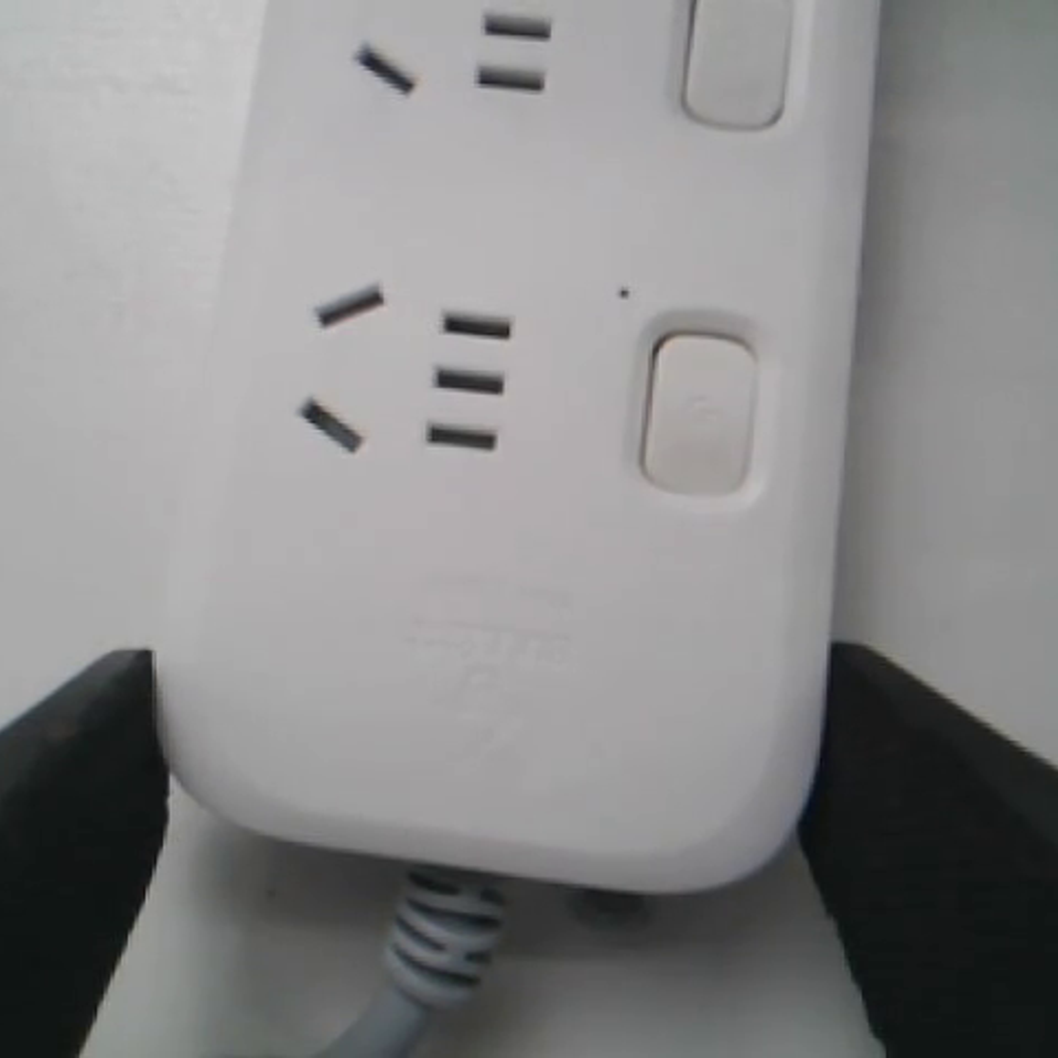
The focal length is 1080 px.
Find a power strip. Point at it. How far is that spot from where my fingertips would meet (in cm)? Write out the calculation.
Where the fingertips would meet: at (491, 769), depth ≈ 12.0 cm
Power strip: at (503, 583), depth ≈ 10.6 cm
Ahead = object depth − fingertip depth = 10.6 − 12.0 = -1.4 cm
Right of the fingertips ≈ 0.1 cm
Down from the fingertips ≈ -2.2 cm
Distance = √(ahead² + right² + down²) = √((-1.4)² + 0.1² + (-2.2)²) = 2.6 cm
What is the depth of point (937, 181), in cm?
15.1
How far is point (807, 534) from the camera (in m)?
0.11
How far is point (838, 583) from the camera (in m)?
0.14
